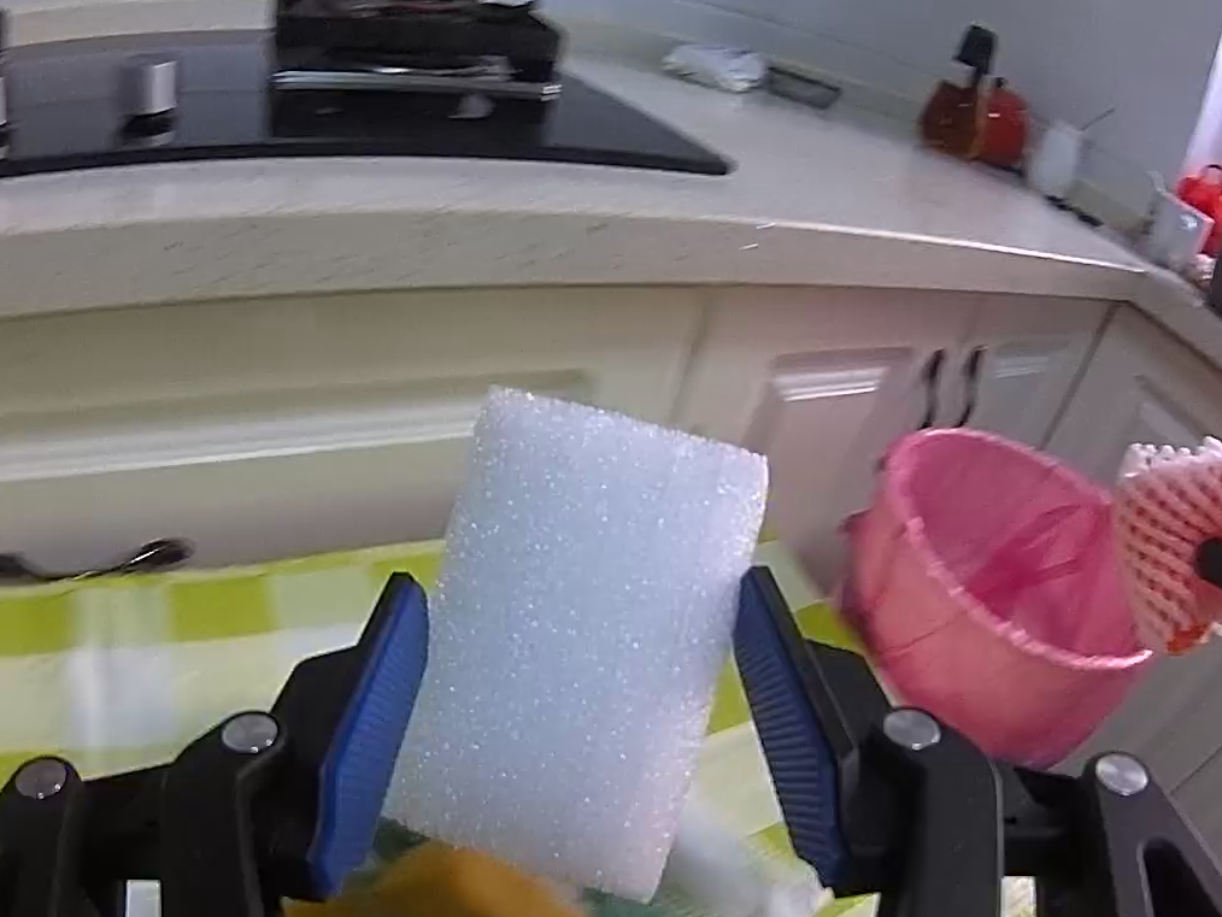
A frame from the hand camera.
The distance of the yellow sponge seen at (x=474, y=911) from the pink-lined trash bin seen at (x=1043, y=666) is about 314 mm.
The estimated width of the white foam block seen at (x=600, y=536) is 48 mm.
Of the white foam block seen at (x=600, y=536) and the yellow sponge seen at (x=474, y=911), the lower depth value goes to the white foam block.
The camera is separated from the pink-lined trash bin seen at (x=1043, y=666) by 329 mm.
